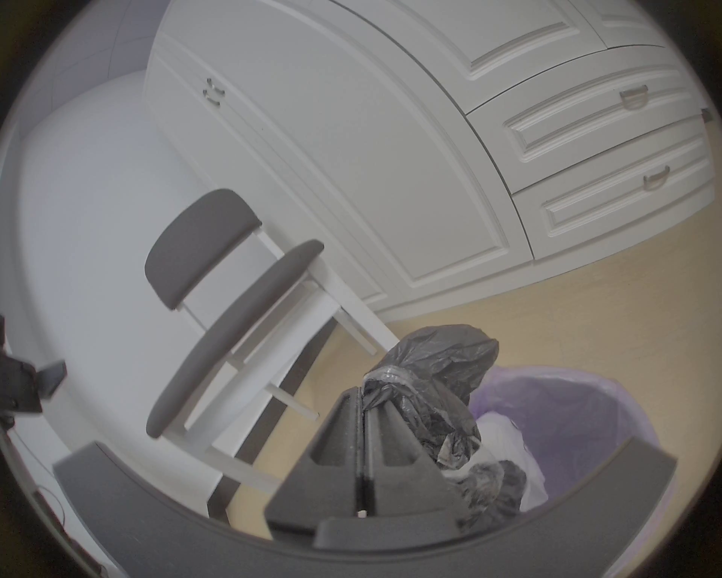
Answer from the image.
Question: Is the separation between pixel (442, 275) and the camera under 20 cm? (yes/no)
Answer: no

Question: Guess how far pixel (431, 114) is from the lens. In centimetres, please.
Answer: Roughly 28.2 cm from the viewpoint.

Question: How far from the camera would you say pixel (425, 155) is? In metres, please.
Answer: I'd say 0.342 m.

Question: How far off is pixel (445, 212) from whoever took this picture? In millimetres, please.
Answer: Approximately 411 mm.

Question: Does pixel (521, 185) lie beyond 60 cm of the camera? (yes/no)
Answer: no

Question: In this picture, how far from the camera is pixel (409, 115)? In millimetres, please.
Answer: I'd estimate 298 mm.

